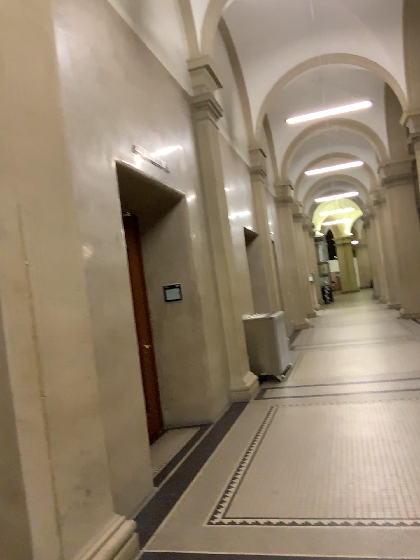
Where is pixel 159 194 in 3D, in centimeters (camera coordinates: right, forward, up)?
(-53, 496, 85)

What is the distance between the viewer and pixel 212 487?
11.7 feet

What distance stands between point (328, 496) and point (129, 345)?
174 cm

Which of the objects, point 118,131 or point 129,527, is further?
point 118,131

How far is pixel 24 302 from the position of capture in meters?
2.38

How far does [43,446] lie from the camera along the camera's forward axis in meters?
2.33

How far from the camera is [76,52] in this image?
3.45 m

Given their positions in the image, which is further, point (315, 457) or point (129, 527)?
point (315, 457)

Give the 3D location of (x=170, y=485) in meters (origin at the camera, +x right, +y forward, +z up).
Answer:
(-0.31, 3.71, -1.69)

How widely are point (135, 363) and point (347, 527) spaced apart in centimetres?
175

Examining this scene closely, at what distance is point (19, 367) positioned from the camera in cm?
231

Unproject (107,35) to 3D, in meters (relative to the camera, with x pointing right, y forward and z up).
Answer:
(-0.88, 4.02, 2.07)

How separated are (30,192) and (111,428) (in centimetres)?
169

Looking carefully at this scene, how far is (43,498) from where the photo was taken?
2303mm

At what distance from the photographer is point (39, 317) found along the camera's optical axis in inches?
94.0

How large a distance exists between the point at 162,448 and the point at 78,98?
3.14 m

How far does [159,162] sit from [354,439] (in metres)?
3.21

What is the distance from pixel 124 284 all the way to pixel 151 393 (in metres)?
1.32

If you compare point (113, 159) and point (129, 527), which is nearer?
point (129, 527)

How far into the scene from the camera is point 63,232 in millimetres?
2641

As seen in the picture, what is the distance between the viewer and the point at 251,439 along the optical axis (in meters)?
4.45
